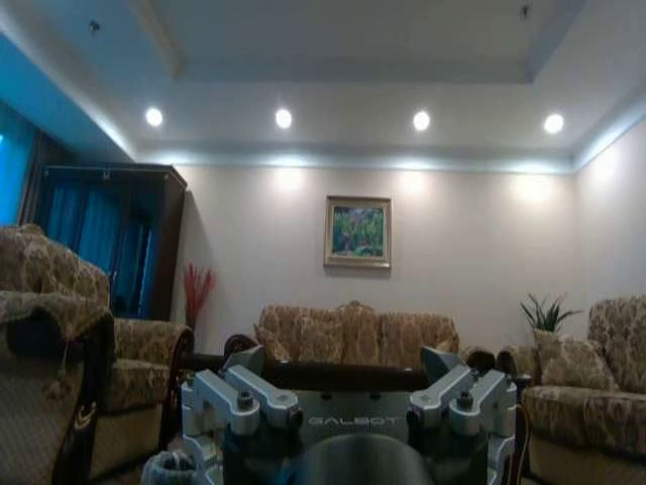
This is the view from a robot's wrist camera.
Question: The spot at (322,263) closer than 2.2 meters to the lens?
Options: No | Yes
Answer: No

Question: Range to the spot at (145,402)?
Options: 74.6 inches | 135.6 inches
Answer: 74.6 inches

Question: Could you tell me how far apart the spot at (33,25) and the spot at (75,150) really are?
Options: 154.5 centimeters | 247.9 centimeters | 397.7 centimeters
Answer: 154.5 centimeters

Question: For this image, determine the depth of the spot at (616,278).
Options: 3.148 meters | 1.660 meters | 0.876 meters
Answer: 3.148 meters

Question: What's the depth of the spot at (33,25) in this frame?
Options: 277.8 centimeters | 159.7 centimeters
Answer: 277.8 centimeters

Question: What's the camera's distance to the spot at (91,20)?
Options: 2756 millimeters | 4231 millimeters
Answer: 2756 millimeters

